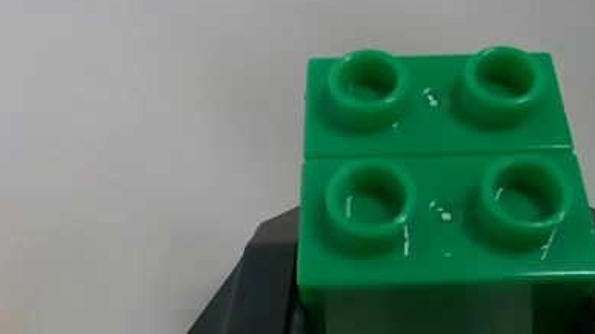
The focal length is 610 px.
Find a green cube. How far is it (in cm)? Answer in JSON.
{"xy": [451, 262], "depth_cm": 6.8}
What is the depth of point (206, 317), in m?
0.071
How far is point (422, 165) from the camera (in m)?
0.076
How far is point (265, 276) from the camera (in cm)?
7.4
